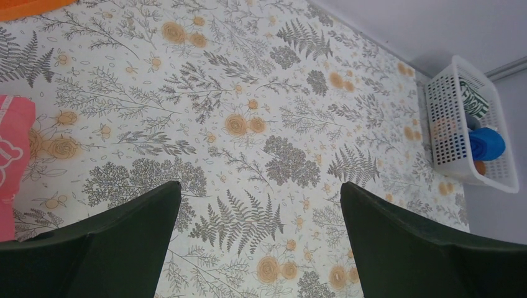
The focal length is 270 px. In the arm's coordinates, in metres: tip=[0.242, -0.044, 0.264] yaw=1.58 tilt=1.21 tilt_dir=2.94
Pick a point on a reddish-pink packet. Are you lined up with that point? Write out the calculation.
Reddish-pink packet: at (17, 107)
Spot straight below the gripper: (171, 211)
Offset right in the image ≈ -0.171 m
Offset up in the image ≈ 0.096 m
Image right, in the arm's axes = (cos(yaw), sin(yaw)) = (cos(1.58), sin(1.58)) = (-0.009, 1.000)
Image up, in the arm's axes = (-sin(yaw), cos(yaw)) = (-1.000, -0.009)
Move = offset right × image right + offset up × image up = -0.171 × (-0.009, 1.000) + 0.096 × (-1.000, -0.009) = (-0.094, -0.172) m
Goal = tip + move = (0.242, -0.044) + (-0.094, -0.172) = (0.148, -0.216) m
Distance to move = √((-0.094)² + (-0.172)²) = 0.196 m
Lined up (within 0.02 m)? 0.196 ≥ 0.02, so no
